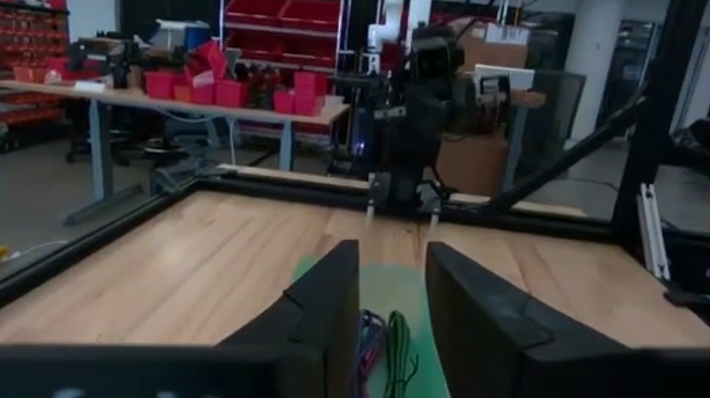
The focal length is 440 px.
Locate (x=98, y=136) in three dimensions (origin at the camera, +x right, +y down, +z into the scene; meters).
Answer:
(-1.651, -0.406, 2.814)

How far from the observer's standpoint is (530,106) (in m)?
2.32

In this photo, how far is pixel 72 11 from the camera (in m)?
4.33

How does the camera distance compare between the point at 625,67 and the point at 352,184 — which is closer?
the point at 352,184

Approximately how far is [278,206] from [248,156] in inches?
119.08

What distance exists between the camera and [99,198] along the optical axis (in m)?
2.93

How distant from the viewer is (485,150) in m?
2.40

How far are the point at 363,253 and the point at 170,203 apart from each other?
1.069ft

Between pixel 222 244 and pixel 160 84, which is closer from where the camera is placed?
pixel 222 244

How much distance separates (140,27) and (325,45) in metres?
1.96

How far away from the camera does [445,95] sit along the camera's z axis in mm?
561

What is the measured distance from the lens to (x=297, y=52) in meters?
4.01

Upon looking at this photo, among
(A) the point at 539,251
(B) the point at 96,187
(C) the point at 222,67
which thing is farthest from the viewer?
(B) the point at 96,187

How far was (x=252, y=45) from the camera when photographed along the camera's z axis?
402.8 centimetres

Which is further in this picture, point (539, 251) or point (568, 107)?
point (568, 107)

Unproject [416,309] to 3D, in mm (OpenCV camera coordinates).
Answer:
(63, 113, 450)

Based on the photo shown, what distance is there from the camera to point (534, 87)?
7.912 ft

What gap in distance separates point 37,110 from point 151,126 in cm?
142.4

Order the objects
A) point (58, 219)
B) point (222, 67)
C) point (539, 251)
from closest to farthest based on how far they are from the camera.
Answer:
1. point (539, 251)
2. point (222, 67)
3. point (58, 219)

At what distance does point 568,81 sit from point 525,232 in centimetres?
213.8

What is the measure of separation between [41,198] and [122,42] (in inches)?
48.40

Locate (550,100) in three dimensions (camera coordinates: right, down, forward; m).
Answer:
(1.123, -0.564, 2.483)

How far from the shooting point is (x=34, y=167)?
11.804ft
